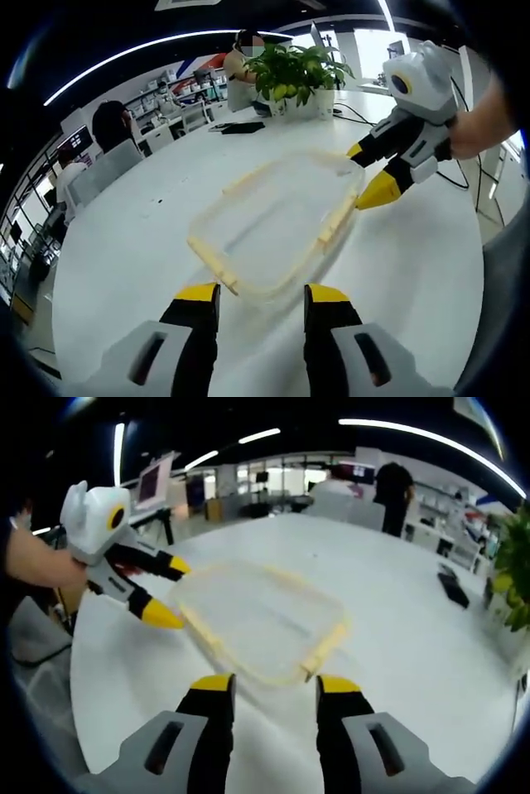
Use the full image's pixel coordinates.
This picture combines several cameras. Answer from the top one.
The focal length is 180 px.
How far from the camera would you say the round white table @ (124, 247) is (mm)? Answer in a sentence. From where the picture was taken, the round white table @ (124, 247) is about 248 millimetres away.
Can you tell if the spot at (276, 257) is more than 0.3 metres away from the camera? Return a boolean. false
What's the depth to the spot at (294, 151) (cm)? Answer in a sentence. The spot at (294, 151) lies at roughly 38.0 centimetres from the camera.
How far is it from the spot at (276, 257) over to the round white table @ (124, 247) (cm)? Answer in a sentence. As the crow flies, the spot at (276, 257) to the round white table @ (124, 247) is 28.5 centimetres.
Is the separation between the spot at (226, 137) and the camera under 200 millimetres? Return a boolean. false
